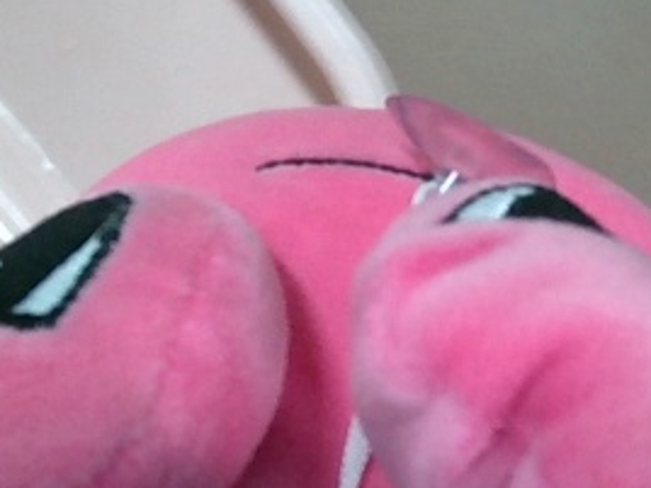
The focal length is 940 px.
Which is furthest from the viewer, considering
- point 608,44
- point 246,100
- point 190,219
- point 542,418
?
point 246,100

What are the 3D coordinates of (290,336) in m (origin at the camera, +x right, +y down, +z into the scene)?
(-0.005, 0.013, 0.130)

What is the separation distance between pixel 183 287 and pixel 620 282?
0.053 m

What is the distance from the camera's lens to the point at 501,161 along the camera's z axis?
14.9 cm

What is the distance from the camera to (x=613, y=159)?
0.423 meters

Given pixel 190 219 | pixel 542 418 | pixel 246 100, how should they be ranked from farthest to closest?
1. pixel 246 100
2. pixel 190 219
3. pixel 542 418

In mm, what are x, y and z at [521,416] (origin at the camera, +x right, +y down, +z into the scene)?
(22, 19, 102)

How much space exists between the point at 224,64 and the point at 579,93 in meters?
0.163

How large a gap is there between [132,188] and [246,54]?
32.8 cm

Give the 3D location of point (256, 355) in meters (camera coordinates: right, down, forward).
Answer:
(-0.008, 0.014, 0.119)

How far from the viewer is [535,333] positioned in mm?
105

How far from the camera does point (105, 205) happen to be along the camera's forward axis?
129 mm

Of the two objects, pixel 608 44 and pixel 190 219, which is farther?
pixel 608 44

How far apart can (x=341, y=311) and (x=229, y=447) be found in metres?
0.026

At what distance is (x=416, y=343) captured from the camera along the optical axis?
10.8 centimetres

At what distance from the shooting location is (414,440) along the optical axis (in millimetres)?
105

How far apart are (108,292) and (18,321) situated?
0.41 inches

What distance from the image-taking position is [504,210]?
125mm

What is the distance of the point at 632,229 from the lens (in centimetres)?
15.3

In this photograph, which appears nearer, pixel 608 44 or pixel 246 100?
pixel 608 44

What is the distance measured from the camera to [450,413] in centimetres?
10.4

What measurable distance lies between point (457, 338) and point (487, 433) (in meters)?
0.012

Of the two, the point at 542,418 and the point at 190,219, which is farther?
the point at 190,219
